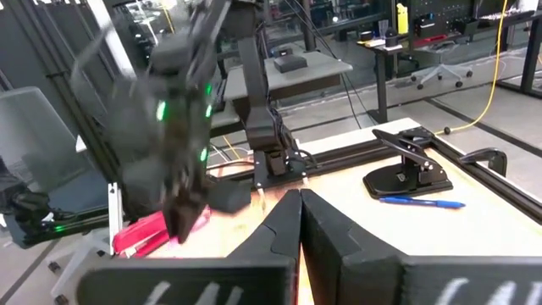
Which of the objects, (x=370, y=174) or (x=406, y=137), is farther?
(x=406, y=137)

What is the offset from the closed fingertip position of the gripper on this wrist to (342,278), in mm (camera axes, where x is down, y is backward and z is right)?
(8, 52, 3)

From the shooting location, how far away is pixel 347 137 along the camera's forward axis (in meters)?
0.78

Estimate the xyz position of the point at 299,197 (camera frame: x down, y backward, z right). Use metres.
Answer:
(0.016, -0.094, 0.008)

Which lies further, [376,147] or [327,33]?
[327,33]

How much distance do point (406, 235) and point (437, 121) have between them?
2.45 m

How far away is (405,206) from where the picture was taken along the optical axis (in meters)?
0.50

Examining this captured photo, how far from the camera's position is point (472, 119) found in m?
2.40

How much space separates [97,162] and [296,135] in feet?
7.73

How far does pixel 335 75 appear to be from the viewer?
3.077ft

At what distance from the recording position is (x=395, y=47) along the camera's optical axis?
2.10m

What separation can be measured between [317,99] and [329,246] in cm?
364.4

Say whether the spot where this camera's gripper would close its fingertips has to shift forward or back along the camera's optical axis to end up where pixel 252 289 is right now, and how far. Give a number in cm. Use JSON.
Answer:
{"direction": "back", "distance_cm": 7.4}

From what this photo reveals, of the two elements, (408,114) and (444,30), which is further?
(408,114)

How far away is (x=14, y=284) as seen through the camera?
1745mm

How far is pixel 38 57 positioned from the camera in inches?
18.85

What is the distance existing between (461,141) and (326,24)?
81.10 inches

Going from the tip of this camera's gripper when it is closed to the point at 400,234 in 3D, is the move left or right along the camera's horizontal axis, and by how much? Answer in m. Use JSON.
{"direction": "right", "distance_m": 0.191}

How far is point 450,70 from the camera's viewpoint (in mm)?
3279

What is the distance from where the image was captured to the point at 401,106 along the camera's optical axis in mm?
2977

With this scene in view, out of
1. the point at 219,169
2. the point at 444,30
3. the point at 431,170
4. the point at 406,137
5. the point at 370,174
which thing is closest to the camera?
the point at 431,170

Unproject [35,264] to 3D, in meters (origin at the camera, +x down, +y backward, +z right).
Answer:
(0.772, -1.866, -1.659)

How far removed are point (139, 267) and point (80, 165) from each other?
82.97 inches

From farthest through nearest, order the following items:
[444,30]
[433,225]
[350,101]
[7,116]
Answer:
1. [350,101]
2. [444,30]
3. [7,116]
4. [433,225]

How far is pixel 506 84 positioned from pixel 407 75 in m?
1.01

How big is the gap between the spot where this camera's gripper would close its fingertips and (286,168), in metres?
0.53

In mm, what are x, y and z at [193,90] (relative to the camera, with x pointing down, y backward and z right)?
(-61, -270, -82)
